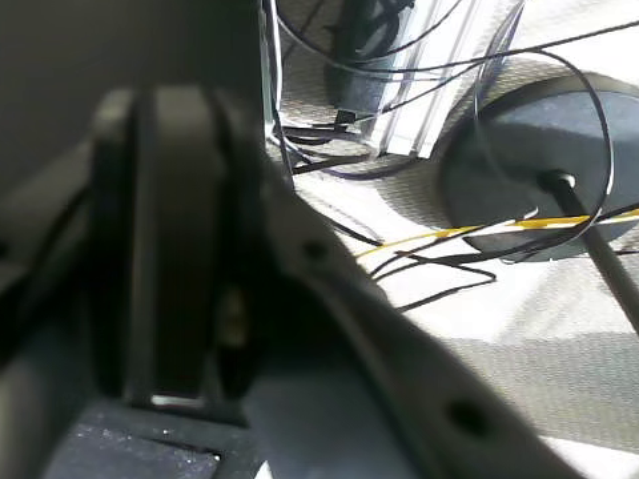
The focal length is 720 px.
### How far back from the lens is the surface at column 494, row 72? Report lengths in cm. Just the number.
70.9

### how far is the surface at column 445, row 217 from the surface at column 571, row 409 in real life
Report lengths in cm. Just the number.
42.2

### Estimate the distance from the camera to the surface at column 541, row 32. Report lengths in cm. Just the number.
69.6

### If I drew a straight line from the surface at column 534, row 104 to the surface at column 541, row 32, how long would it be? Report lengths in cm. Just the number.
6.9

